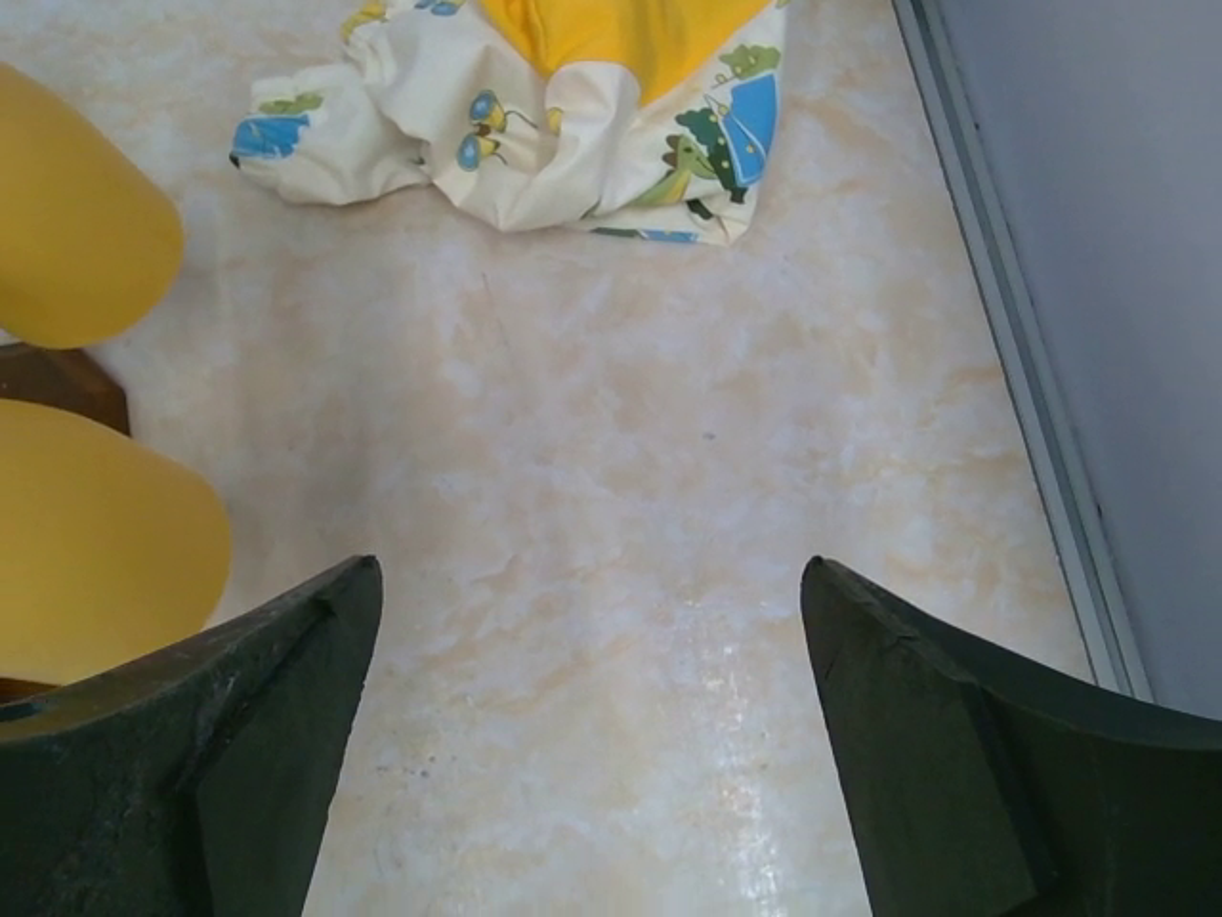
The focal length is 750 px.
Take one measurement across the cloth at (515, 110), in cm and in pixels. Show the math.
True size ≈ 28.6 cm
Edge pixels: (253, 97), (776, 123)
Apparent size = √((776 - 253)² + (123 - 97)²) = 524 px
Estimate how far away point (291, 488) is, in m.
0.382
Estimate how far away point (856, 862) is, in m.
0.355
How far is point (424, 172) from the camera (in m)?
0.410
